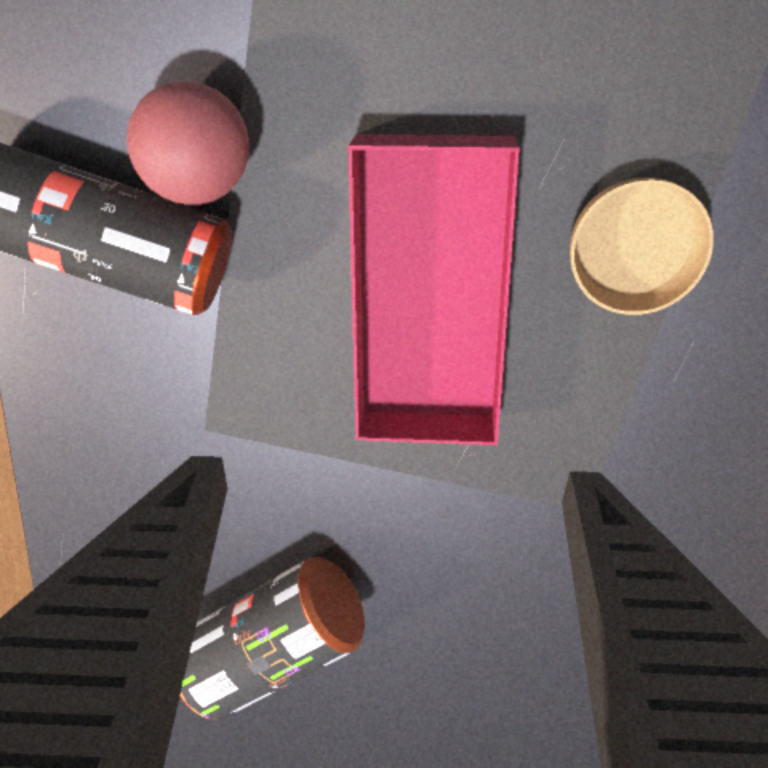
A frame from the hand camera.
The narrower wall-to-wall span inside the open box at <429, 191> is 7.8 cm.
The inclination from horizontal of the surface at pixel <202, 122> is 44°.
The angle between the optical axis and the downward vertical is 28°.
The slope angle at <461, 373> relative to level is 0°.
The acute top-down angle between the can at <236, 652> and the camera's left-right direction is 37°.
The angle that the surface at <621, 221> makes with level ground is 0°.
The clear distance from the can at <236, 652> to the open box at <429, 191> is 10.5 cm.
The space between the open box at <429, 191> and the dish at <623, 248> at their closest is 3.1 cm.
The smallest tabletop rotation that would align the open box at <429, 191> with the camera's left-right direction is 90°.
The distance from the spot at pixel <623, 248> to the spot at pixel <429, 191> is 10.8 cm.
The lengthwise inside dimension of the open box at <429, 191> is 16.1 cm.
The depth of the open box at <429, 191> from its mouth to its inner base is 3.1 cm.
